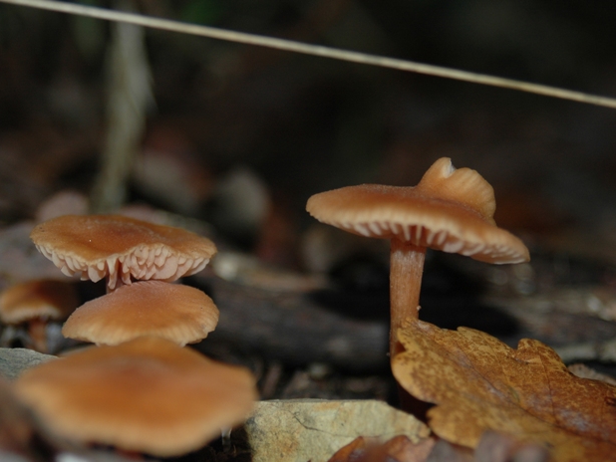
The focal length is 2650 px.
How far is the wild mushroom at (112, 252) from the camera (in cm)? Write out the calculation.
Endpoints: (37, 249), (216, 249)
Actual size: about 3.2 cm
Apparent size = 216 - 37 = 179 px
Distance = focal length * actual size / apparent size = 2650 * 3.2 / 179 = 47.4 cm
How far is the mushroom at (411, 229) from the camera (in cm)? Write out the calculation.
Endpoints: (308, 198), (395, 349)
Actual size: about 3.0 cm
Apparent size = sqrt((395 - 308)^2 + (349 - 198)^2) = 174 px
Distance = focal length * actual size / apparent size = 2650 * 3.0 / 174 = 45.7 cm
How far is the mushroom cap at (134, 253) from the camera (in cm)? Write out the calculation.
Endpoints: (39, 251), (217, 251)
Actual size: about 3.1 cm
Apparent size = 217 - 39 = 178 px
Distance = focal length * actual size / apparent size = 2650 * 3.1 / 178 = 46.2 cm
